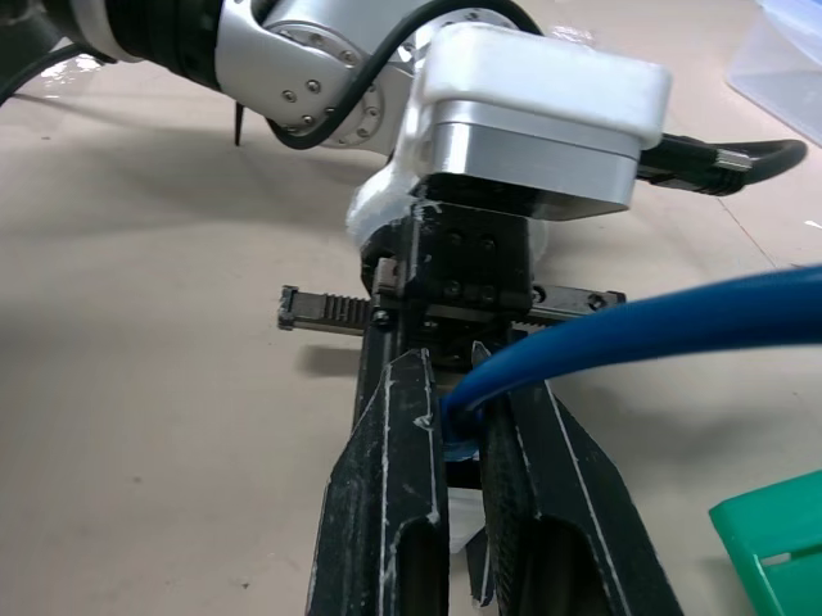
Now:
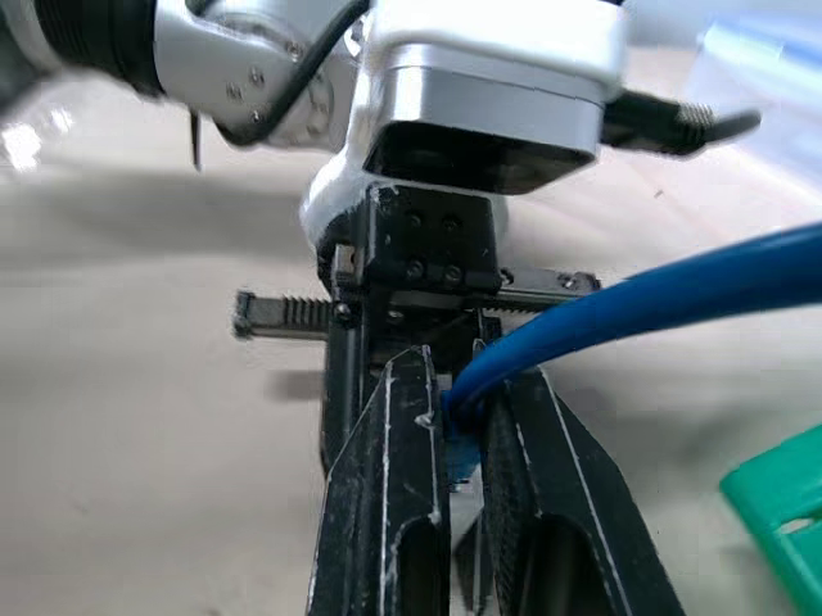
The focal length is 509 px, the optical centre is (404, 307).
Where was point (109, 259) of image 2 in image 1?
[159, 221]
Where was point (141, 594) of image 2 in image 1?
[200, 538]
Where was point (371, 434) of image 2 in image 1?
on the gripper
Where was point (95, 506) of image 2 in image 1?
[157, 458]
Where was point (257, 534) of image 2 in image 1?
[299, 495]
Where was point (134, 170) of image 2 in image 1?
[178, 127]
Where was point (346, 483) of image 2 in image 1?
on the gripper
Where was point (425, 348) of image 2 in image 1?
on the gripper
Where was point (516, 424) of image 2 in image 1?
on the gripper
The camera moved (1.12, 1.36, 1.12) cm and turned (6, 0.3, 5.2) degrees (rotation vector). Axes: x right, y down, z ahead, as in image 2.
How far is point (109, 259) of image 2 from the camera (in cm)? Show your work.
Match in image 1: (159, 221)
Lens distortion: small
With the camera's turn undone = (159, 221) rotated by (-6, -0.3, -5.2) degrees = (154, 297)
Parallax in x = 154 - 109 = 45 px
Pixels from centre = 154 - 404 = -250 px
Depth = (focal length * move right - pixels from centre * move ahead) / parallax = (509 * 1.12 - (-250) * 1.12) / 45 = (570.08 - (-280)) / 45 = 850.08 / 45 = 18.9 cm
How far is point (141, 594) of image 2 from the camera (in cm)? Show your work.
Match in image 1: (200, 538)
Lens distortion: small
With the camera's turn undone = (200, 538) rotated by (-6, -0.3, -5.2) degrees = (211, 626)
Parallax in x = 211 - 141 = 70 px
Pixels from centre = 211 - 404 = -193 px
Depth = (focal length * move right - pixels from centre * move ahead) / parallax = (509 * 1.12 - (-193) * 1.12) / 70 = (570.08 - (-216.16)) / 70 = 786.24 / 70 = 11.2 cm
